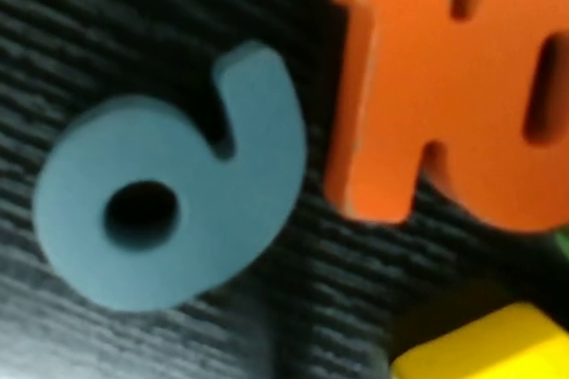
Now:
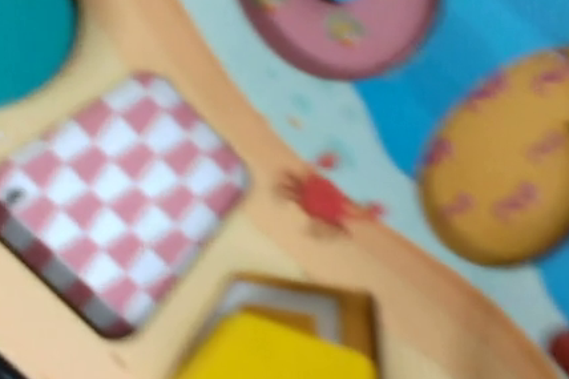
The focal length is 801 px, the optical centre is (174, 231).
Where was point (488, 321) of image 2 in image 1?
out of view
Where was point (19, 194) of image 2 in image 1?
out of view
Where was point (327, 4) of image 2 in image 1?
out of view
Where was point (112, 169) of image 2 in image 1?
out of view
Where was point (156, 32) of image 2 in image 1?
out of view
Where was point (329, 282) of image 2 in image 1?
out of view
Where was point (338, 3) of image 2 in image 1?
out of view
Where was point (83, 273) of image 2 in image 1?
out of view
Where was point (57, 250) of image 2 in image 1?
out of view
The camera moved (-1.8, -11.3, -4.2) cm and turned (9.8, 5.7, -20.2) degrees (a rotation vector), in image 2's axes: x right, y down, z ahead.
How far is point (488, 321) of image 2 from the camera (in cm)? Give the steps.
Same point in image 1: out of view, so can't triangulate
Depth by eye ~ 12.9 cm
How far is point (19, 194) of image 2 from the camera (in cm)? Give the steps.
Same point in image 1: out of view, so can't triangulate
Depth by eye ~ 12.0 cm
